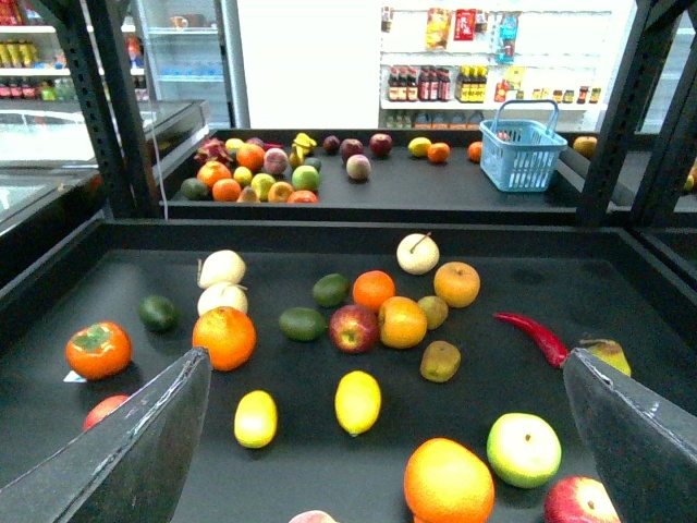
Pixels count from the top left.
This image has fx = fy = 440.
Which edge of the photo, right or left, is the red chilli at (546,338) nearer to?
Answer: Right
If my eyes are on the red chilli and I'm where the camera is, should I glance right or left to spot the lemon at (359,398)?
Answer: Left
